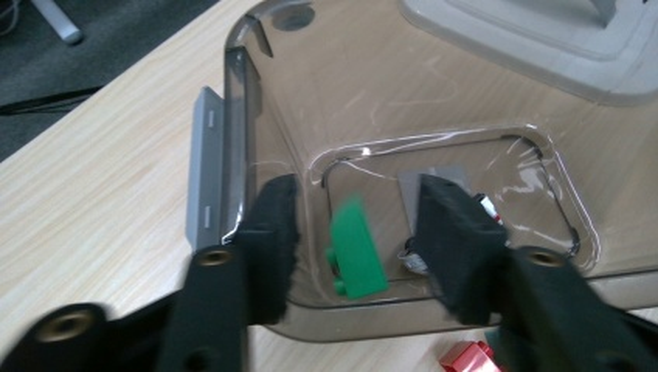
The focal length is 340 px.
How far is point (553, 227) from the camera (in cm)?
23.7
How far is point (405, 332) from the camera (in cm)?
10.2
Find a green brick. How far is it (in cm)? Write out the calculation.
Position in the image: (357, 253)
Edges: (337, 211), (365, 294)
Apparent size = √((365 − 337)² + (294 − 211)²) = 88 px
Real size ≈ 6.4 cm
Distance = focal length × real size / apparent size = 340 × 6.4 / 88 = 24.7 cm
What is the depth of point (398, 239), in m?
0.24
